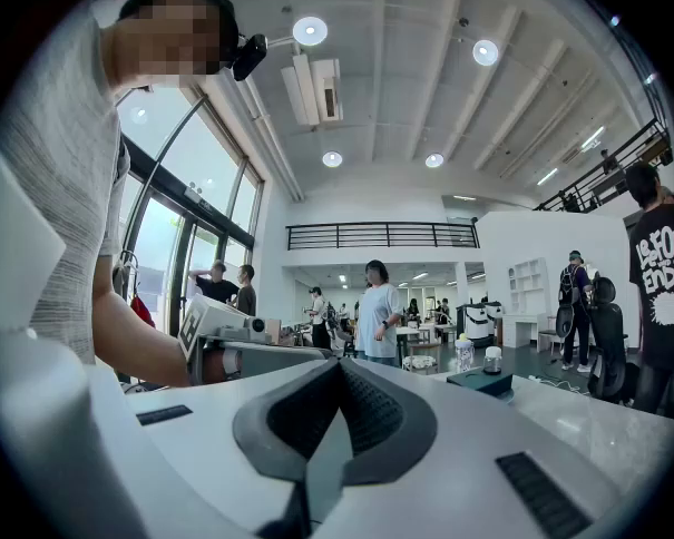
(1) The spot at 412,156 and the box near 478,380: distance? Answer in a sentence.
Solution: They're about 619 cm apart.
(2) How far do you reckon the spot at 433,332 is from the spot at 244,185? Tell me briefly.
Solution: About 639 cm.
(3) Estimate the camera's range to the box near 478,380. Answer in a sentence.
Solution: The camera is 45 cm from the box near 478,380.
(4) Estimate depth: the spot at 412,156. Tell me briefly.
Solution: About 464 cm.
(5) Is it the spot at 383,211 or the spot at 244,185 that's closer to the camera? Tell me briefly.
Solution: Closer: the spot at 244,185
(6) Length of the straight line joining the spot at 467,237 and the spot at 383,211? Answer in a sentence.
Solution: I'd say 277 cm.
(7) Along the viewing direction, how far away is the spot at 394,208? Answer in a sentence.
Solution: The spot at 394,208 sits about 479 cm away.
